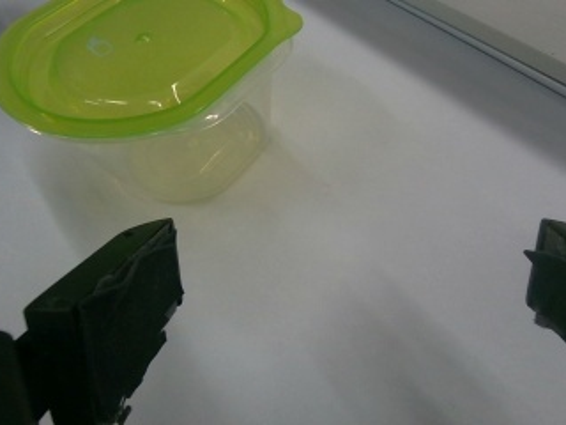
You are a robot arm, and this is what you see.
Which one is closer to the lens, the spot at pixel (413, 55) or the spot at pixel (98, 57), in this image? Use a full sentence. Checking the spot at pixel (413, 55) against the spot at pixel (98, 57), the one with less depth is the spot at pixel (98, 57).
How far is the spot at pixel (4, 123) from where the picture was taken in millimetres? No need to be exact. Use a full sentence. The distance between the lens and the spot at pixel (4, 123) is 226 mm.
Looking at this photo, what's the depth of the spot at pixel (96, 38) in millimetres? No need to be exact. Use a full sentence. The spot at pixel (96, 38) is at a depth of 155 mm.
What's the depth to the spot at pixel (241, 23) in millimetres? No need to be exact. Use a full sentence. By my estimate, the spot at pixel (241, 23) is 152 mm from the camera.
